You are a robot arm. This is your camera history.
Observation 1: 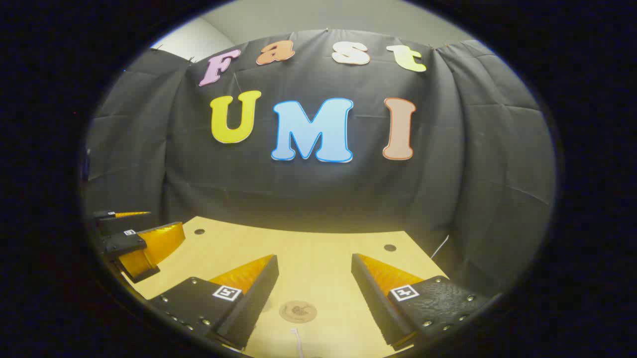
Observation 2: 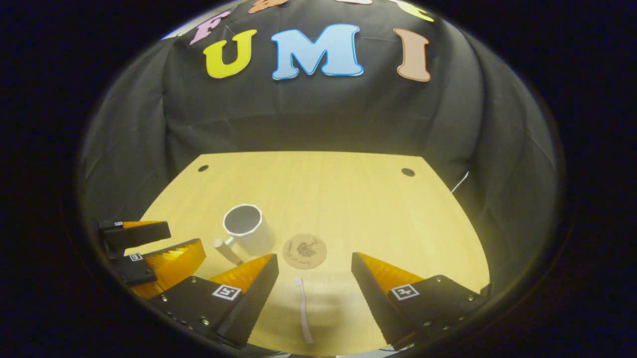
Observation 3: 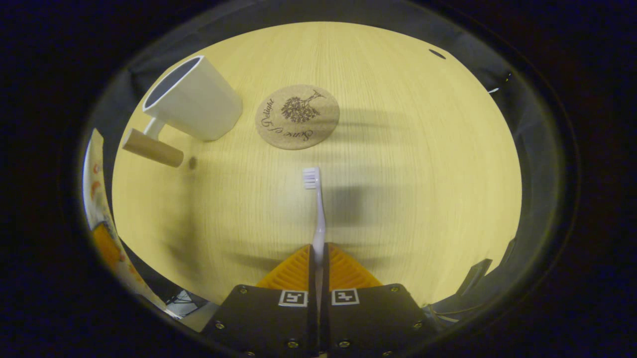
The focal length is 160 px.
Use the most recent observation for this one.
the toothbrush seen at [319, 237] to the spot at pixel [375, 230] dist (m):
0.050
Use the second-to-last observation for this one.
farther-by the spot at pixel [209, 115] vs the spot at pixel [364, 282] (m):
0.533
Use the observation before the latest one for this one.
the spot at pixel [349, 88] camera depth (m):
0.527
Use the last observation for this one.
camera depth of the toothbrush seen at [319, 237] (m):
0.136
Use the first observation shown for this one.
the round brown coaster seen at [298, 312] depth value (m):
0.269
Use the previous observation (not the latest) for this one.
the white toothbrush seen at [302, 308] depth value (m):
0.199
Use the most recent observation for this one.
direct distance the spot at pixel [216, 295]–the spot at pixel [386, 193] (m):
0.244
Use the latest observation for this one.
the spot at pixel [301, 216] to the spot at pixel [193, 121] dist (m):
0.139
